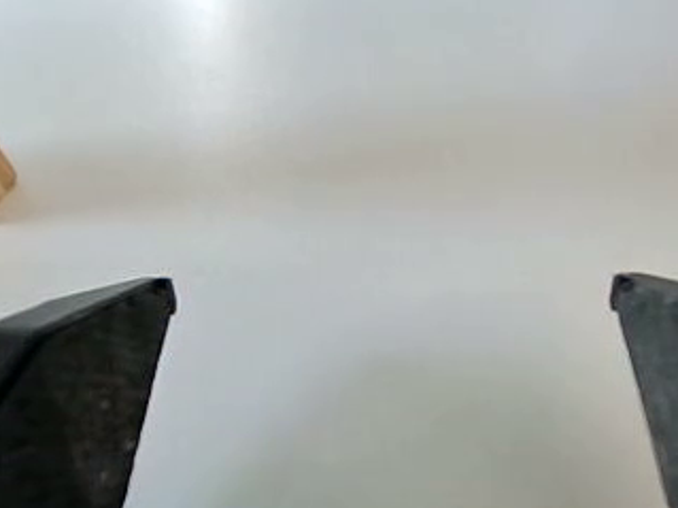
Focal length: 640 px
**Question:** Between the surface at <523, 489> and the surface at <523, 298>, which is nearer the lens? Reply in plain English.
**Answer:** The surface at <523, 489>, it seems.

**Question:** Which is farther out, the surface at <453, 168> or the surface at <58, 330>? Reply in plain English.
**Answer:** My answer is the surface at <453, 168>.

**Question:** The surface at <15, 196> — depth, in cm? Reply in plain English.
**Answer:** It's about 18 centimeters away.

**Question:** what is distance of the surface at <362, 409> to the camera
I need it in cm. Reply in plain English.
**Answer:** Estimated at 13 centimeters.

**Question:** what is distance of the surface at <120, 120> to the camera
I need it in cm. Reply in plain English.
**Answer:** I'd estimate 21 centimeters.

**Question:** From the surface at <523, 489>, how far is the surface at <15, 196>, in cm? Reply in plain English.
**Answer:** Around 15 centimeters.

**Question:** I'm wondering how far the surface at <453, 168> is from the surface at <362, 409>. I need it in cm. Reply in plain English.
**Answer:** Close to 9 centimeters.

